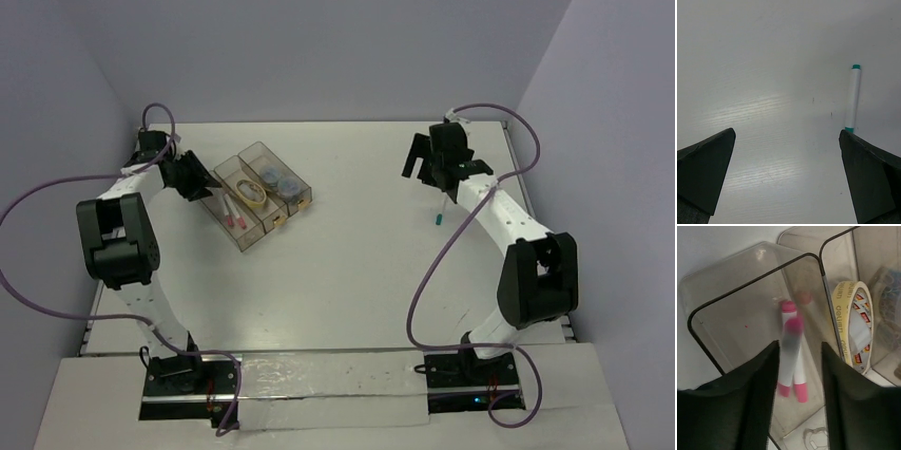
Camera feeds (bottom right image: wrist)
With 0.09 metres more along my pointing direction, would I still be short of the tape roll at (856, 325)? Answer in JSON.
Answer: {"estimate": false}
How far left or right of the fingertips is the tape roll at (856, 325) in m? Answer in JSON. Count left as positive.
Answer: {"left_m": -0.049}
